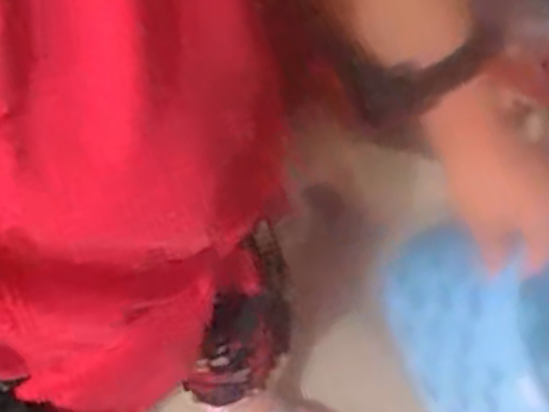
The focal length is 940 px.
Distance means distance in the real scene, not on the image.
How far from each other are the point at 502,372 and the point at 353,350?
625 mm

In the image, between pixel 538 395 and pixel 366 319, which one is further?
pixel 366 319

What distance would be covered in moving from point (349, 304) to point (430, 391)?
0.570m

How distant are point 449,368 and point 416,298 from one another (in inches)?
2.40

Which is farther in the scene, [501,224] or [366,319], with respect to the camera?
[366,319]

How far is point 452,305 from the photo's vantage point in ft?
2.351

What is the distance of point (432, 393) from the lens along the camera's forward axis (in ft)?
2.448

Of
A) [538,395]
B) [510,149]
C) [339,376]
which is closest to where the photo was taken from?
[510,149]

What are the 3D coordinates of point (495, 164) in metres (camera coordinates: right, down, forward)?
(0.138, -0.026, 0.581)

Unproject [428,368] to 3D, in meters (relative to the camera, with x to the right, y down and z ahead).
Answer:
(0.121, 0.128, 0.731)

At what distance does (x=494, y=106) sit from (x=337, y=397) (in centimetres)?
77.0

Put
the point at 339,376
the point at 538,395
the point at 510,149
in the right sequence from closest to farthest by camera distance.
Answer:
the point at 510,149
the point at 538,395
the point at 339,376

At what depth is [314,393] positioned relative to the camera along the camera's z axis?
126.4 centimetres

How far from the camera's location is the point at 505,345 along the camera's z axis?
2.239 ft

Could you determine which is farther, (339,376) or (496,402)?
(339,376)

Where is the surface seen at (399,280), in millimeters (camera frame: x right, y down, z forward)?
(101, 60, 753)

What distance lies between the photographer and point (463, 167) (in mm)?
593

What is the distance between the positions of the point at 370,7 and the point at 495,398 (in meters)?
0.327

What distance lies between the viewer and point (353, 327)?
4.293ft

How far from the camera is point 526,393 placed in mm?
673

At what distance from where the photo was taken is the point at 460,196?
0.605 metres

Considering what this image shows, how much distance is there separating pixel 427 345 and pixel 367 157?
14.56 inches

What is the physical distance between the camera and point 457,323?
712 mm
